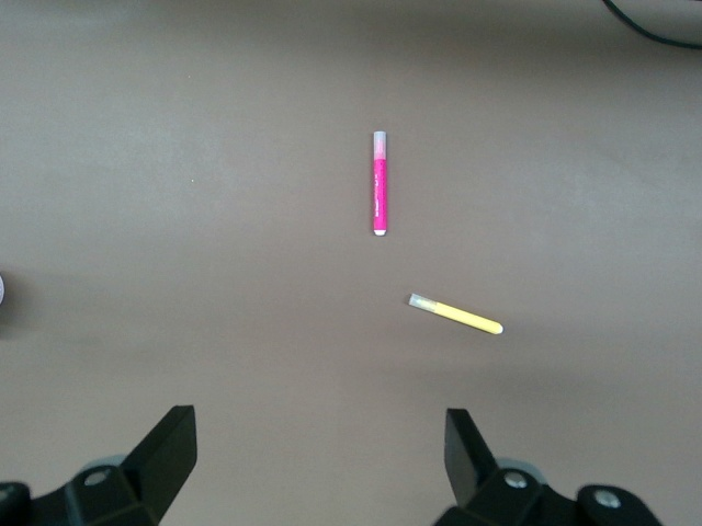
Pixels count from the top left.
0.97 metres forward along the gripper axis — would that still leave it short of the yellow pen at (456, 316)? no
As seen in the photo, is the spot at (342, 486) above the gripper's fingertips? no
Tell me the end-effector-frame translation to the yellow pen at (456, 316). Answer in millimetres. right 152 millimetres, down 55 millimetres, forward 396 millimetres
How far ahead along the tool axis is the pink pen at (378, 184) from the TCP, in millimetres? about 403 millimetres
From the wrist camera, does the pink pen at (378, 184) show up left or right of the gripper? right
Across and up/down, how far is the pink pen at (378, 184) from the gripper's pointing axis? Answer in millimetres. right 47 millimetres, up 118 millimetres
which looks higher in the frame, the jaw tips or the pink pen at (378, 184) the pink pen at (378, 184)
